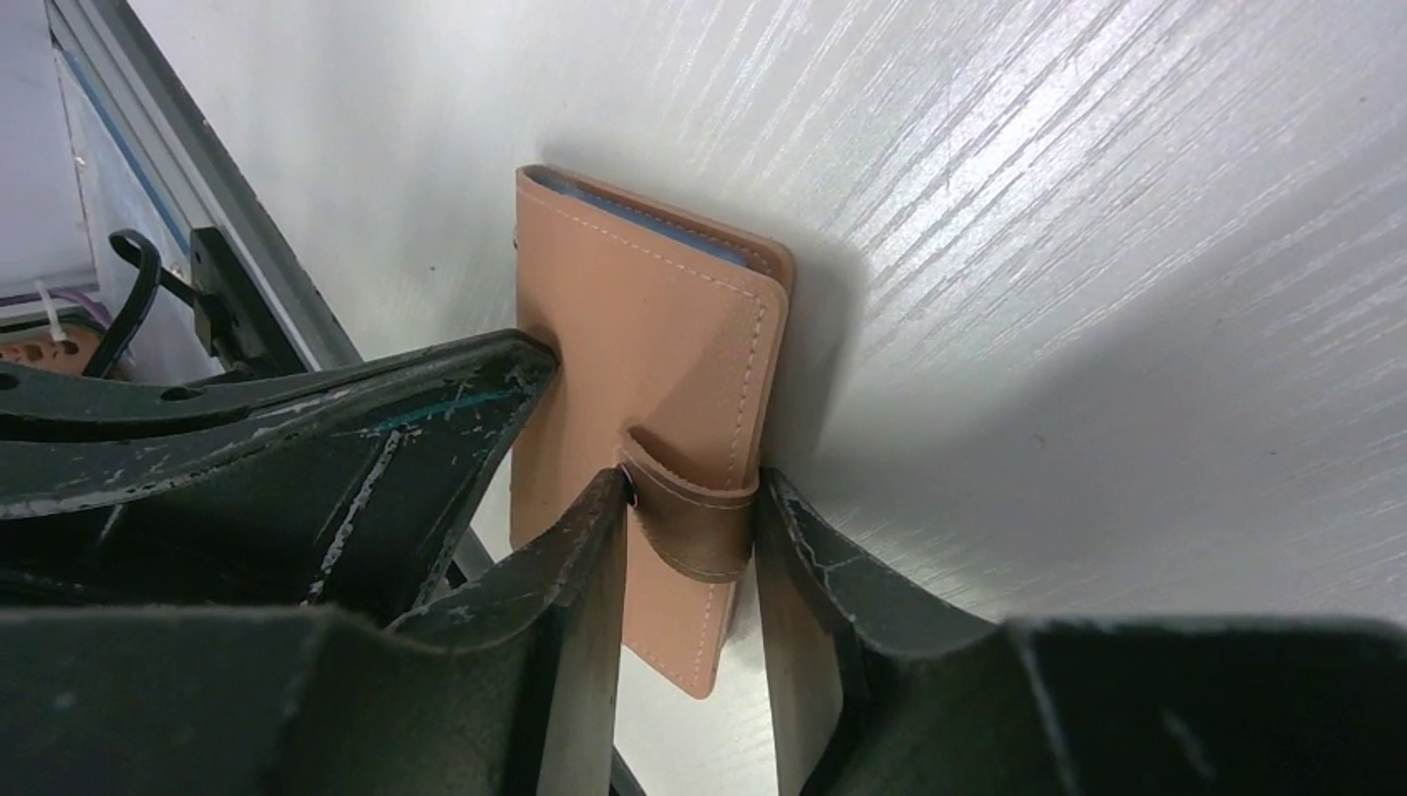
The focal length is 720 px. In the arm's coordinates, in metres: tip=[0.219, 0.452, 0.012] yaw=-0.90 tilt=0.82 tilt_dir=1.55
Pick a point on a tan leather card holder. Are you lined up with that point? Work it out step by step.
Tan leather card holder: at (652, 289)
Spot straight below the gripper: (692, 481)
Offset right in the image ≈ -0.008 m
Offset up in the image ≈ 0.040 m
Image right, in the arm's axes = (cos(yaw), sin(yaw)) = (cos(-0.90), sin(-0.90)) = (0.622, -0.783)
Image up, in the arm's axes = (-sin(yaw), cos(yaw)) = (0.783, 0.622)
Move = offset right × image right + offset up × image up = -0.008 × (0.622, -0.783) + 0.040 × (0.783, 0.622) = (0.026, 0.031) m
Target = tip + move = (0.219, 0.452) + (0.026, 0.031) = (0.245, 0.483) m
Distance to move = √(0.026² + 0.031²) = 0.040 m
Lined up (within 0.02 m)? 0.040 ≥ 0.02, so no
